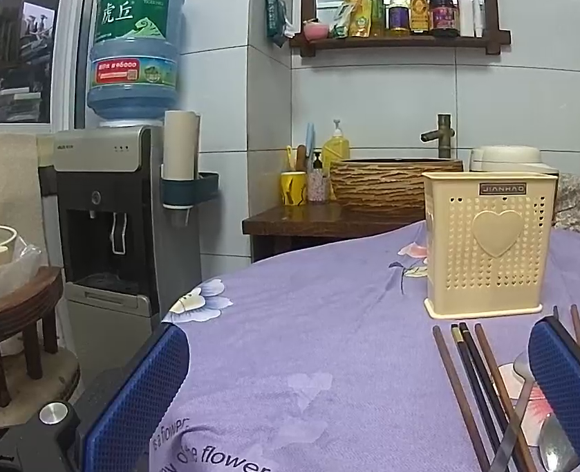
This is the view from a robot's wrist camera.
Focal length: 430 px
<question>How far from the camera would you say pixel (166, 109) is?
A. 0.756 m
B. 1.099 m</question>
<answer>B</answer>
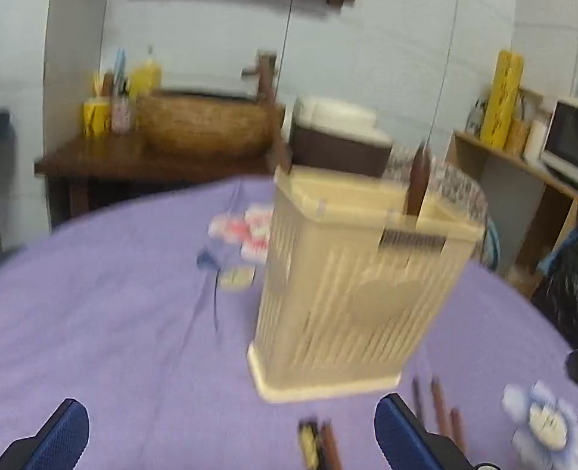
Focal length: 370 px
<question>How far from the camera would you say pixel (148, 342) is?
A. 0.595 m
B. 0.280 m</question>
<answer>B</answer>
